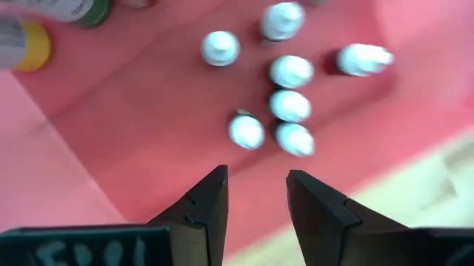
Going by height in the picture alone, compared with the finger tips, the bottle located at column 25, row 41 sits higher.
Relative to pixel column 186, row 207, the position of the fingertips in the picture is higher.
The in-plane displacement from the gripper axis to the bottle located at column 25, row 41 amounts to 12.2 cm left and 5.9 cm up.
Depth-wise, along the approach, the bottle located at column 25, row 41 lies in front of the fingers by 3.7 cm.
